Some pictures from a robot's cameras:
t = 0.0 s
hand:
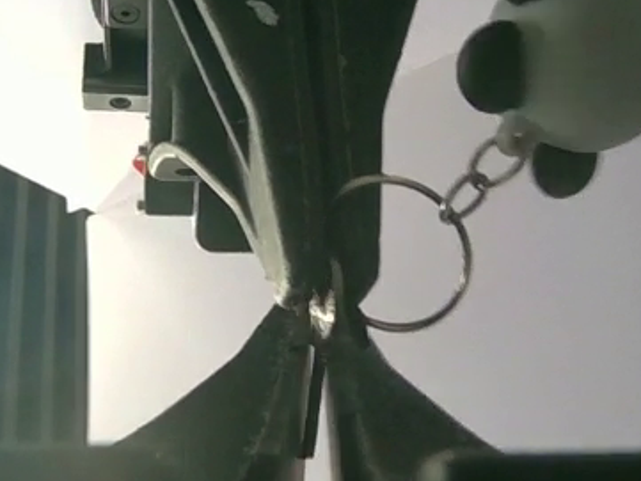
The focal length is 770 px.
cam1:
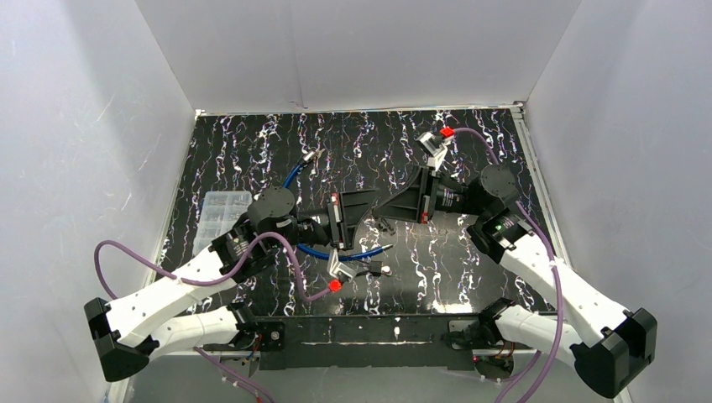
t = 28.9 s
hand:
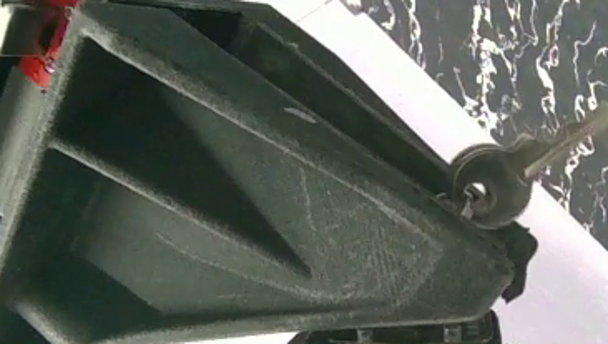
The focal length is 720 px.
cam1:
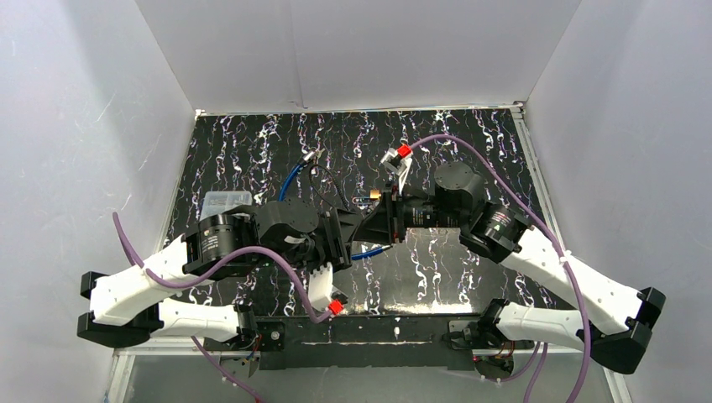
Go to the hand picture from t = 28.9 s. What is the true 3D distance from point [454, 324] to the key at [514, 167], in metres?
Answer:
0.03 meters
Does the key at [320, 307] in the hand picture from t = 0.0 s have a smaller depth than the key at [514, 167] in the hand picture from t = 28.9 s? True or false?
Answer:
True
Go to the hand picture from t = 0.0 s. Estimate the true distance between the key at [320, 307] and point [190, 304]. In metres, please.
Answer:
0.86 meters
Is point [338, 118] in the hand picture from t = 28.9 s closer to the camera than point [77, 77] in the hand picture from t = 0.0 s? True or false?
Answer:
True
